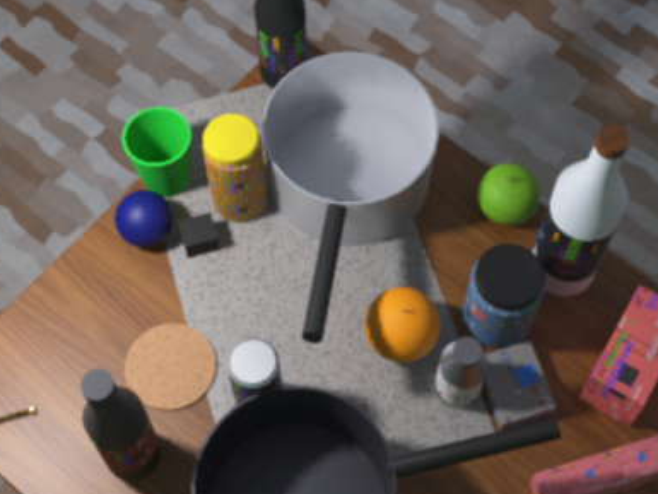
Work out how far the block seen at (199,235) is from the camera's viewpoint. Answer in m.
1.44 m
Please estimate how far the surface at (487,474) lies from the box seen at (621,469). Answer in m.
0.14 m
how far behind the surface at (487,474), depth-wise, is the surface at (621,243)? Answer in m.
0.83 m
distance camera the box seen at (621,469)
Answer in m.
1.31 m
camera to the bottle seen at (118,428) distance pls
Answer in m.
1.21 m
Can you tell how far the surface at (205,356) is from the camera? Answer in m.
1.40 m
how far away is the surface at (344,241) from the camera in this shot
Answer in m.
1.45 m
